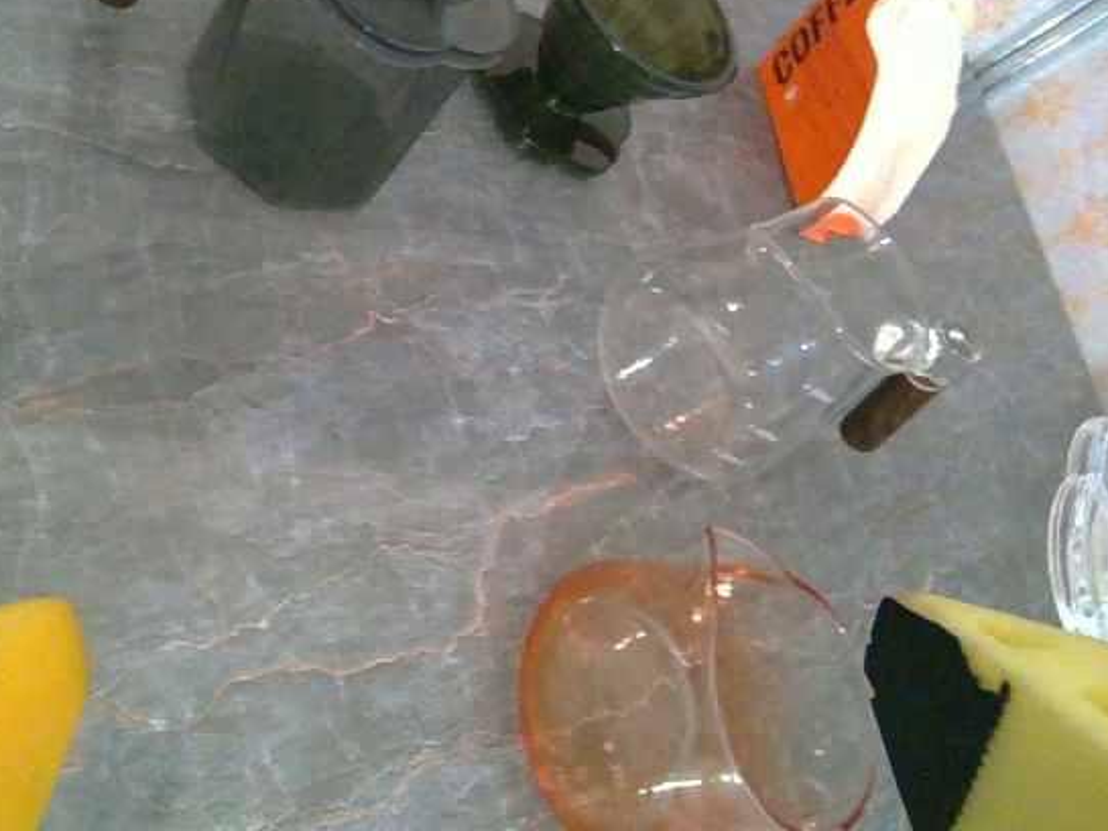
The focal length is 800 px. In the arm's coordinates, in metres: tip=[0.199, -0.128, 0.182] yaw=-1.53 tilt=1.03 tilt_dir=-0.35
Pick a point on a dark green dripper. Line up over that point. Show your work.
Dark green dripper: at (570, 84)
Going straight down, the gripper lands at: (149, 702)
Gap right in the picture ≈ 0.138 m
Gap up in the picture ≈ 0.272 m
Picture right, in the arm's axes = (cos(yaw), sin(yaw)) = (cos(-1.53), sin(-1.53)) = (0.041, -0.999)
Picture up, in the arm's axes = (-sin(yaw), cos(yaw)) = (0.999, 0.041)
Move = gap right × picture right + gap up × picture up = 0.138 × (0.041, -0.999) + 0.272 × (0.999, 0.041) = (0.277, -0.127) m
New position = tip + move = (0.199, -0.128) + (0.277, -0.127) = (0.476, -0.255) m
Distance to move = √(0.277² + (-0.127)²) = 0.305 m
Lined up before moving (within 0.02 m)? 0.305 ≥ 0.02, so no
